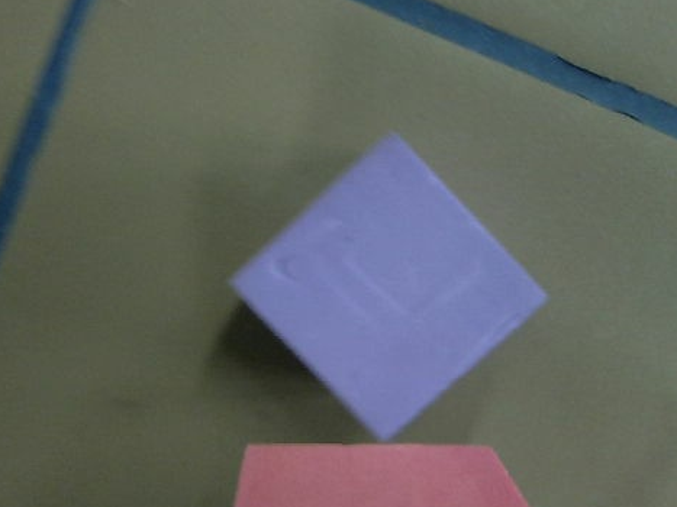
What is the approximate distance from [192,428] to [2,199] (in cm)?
10.9

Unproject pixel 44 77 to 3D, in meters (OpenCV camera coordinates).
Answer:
(-0.106, -0.064, 0.239)

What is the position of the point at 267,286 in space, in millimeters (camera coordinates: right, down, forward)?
(-19, 9, 178)

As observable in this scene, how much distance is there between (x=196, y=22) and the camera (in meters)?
0.236

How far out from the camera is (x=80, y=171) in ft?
0.789

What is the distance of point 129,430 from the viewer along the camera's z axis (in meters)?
0.246

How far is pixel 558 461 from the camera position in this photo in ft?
0.794

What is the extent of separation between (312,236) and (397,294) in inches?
1.07

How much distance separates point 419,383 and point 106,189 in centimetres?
13.5

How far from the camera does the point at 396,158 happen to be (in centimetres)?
17.5

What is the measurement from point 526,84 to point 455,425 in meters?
0.123

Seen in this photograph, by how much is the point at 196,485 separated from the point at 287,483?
10.0 cm

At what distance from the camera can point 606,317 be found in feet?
0.782

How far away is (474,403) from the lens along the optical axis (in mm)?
241

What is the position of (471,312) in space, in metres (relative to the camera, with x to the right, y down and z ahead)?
(0.035, 0.015, 0.177)

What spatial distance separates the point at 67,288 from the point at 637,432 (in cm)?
21.1

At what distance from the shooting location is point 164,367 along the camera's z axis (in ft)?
0.801

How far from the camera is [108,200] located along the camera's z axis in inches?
9.48

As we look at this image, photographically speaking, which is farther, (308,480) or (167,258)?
(167,258)

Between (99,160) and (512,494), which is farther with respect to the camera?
(99,160)

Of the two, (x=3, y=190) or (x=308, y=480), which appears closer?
(x=308, y=480)
